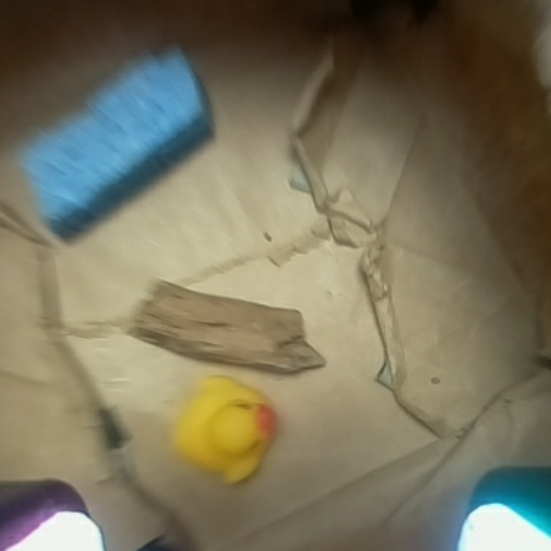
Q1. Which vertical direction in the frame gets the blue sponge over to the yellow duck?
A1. down

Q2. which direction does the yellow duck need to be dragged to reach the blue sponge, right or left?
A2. left

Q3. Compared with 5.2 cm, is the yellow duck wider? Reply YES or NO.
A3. NO

